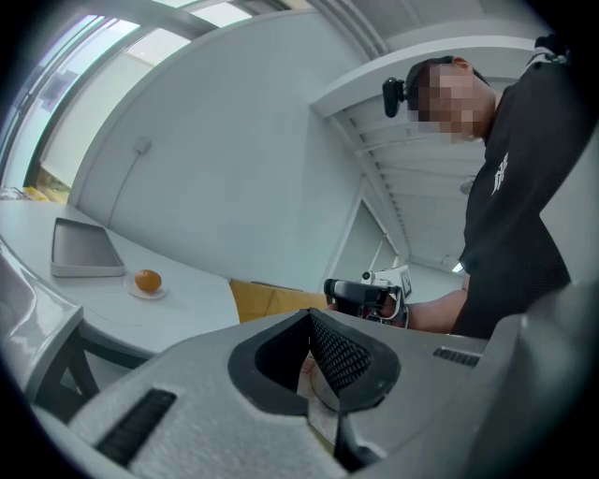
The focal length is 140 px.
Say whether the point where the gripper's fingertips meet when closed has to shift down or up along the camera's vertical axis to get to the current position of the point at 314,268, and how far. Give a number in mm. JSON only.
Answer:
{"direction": "down", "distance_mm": 283}

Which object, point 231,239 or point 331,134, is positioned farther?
point 331,134

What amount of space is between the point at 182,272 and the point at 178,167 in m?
0.62

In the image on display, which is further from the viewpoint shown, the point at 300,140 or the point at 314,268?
the point at 314,268

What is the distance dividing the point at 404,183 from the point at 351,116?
48.64 inches

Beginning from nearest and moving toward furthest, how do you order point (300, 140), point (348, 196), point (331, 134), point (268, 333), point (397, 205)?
point (268, 333) → point (300, 140) → point (331, 134) → point (348, 196) → point (397, 205)

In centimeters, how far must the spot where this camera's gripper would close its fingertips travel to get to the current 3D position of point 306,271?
136.6

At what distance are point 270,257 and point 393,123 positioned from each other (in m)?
1.85

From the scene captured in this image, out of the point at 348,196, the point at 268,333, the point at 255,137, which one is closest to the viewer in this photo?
the point at 268,333

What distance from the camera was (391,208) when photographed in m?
2.28

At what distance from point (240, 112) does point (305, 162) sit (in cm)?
66.5

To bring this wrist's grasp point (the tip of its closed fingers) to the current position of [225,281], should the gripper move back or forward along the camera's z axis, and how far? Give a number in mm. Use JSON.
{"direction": "forward", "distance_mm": 639}

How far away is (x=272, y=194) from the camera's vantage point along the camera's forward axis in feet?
3.48

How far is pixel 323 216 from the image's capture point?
56.54 inches

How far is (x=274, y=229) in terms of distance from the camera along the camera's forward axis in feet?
3.71

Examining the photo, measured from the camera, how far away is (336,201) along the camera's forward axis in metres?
1.52

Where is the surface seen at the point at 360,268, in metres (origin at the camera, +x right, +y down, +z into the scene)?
(1.070, 0.561, 2.424)

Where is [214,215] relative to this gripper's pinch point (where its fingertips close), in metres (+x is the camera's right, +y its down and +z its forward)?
(-0.577, -0.201, 0.725)

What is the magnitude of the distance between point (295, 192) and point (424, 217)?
2.49 m

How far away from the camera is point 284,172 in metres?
1.08

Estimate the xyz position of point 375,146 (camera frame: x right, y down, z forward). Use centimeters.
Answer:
(90.0, -111.9, 142.9)

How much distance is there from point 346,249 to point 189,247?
1.88 metres

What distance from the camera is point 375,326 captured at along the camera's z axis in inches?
2.98

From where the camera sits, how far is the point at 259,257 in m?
1.09

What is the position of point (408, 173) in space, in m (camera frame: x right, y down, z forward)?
(1.466, -0.890, 1.573)

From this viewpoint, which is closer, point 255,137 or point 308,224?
point 255,137

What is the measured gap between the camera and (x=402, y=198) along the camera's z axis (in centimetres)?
205.3
